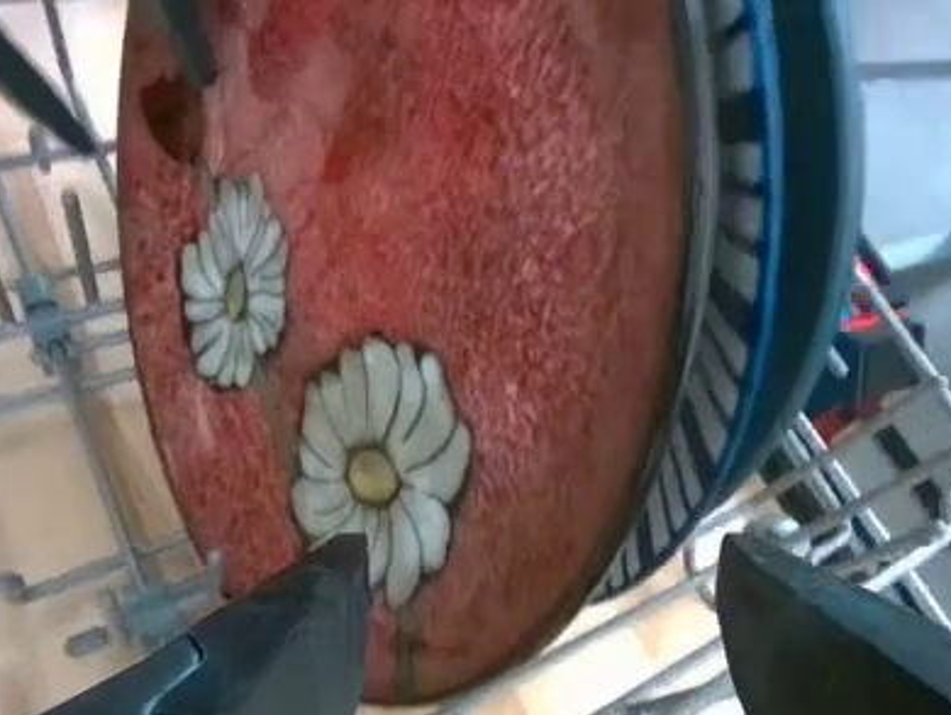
I need to point straight at the red plate located at (x=432, y=137). How much left/right, how much up/down?
left by 24 millimeters and up by 55 millimeters
How far away along the pointing direction is the red plate located at (x=432, y=137) from the gripper fingertips?
75 millimeters
